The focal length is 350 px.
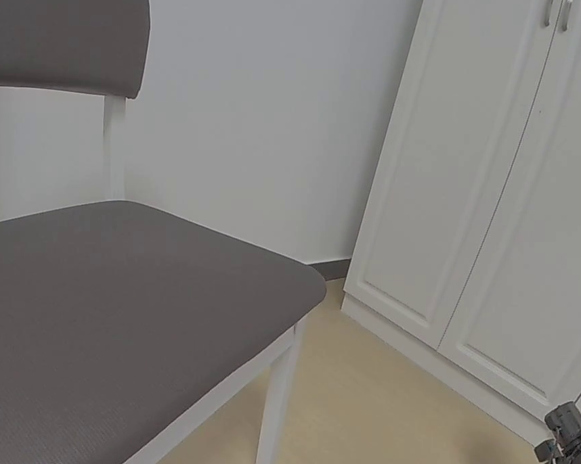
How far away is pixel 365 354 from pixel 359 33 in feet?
3.406

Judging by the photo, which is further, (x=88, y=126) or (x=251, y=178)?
(x=251, y=178)

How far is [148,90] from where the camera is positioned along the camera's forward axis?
0.802m

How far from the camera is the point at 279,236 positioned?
1.218 metres

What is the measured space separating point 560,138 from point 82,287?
90.7cm

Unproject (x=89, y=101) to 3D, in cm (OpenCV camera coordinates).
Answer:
(-44.3, -30.2, 72.9)

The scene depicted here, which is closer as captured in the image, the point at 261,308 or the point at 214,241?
the point at 261,308

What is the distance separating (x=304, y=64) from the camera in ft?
3.377

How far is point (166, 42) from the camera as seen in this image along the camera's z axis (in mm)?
784

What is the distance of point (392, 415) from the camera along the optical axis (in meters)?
0.748

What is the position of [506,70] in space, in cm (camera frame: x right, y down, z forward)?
(51.0, -42.6, 75.1)

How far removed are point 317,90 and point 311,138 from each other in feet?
0.497

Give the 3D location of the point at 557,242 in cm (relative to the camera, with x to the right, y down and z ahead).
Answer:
(60.6, -0.2, 66.9)

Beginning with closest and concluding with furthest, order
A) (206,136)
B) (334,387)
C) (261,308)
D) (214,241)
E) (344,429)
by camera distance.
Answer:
(261,308) → (214,241) → (344,429) → (334,387) → (206,136)

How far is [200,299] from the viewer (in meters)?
0.292

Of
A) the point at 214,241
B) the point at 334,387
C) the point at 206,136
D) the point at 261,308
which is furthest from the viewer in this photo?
the point at 206,136

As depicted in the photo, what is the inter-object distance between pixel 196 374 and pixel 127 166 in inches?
29.54

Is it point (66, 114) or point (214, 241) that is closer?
point (214, 241)

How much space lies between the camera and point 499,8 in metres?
0.747

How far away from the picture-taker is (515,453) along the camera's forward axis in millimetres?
648

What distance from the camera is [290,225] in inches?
48.65

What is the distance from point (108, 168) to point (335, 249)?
40.52 inches

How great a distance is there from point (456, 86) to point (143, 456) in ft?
3.314
